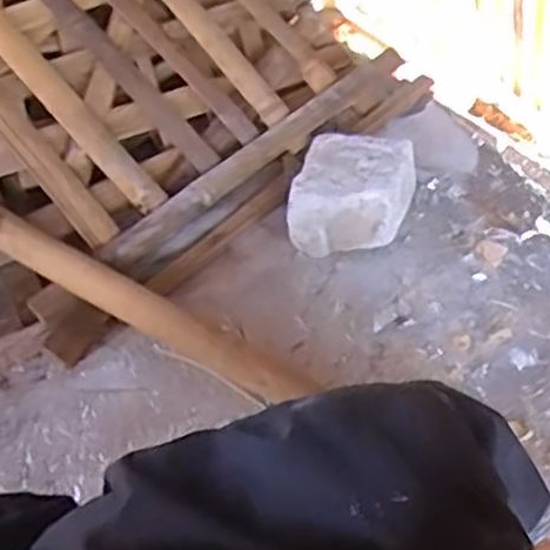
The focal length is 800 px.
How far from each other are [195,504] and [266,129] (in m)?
0.528

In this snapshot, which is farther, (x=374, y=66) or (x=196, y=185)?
(x=374, y=66)

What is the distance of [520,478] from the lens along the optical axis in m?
0.647

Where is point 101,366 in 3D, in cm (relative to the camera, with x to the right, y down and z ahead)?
(-16.7, 8.7, 80.8)

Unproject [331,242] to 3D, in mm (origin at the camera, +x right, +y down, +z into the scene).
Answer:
(61, -35, 852)

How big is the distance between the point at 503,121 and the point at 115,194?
1204 millimetres

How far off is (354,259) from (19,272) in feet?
1.152

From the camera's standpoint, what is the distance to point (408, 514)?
521mm

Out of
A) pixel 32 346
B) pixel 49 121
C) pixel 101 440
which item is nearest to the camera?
pixel 101 440

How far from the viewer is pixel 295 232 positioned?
2.756 feet

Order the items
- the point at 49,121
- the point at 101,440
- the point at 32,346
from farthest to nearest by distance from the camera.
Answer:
the point at 49,121 → the point at 32,346 → the point at 101,440

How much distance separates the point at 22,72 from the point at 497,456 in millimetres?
675

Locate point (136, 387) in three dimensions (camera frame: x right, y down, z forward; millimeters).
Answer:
(-128, 104, 780)

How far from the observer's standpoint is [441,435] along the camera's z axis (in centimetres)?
59.2

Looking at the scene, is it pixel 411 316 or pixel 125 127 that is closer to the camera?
pixel 411 316

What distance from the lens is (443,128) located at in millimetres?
999

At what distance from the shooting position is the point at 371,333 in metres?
0.794

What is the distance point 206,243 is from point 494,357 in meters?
0.337

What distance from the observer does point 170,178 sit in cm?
91.3

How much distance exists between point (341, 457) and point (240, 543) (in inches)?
3.15

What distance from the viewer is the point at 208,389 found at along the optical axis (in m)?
0.765

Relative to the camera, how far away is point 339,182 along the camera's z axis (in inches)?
32.62

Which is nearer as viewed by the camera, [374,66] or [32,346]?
[32,346]
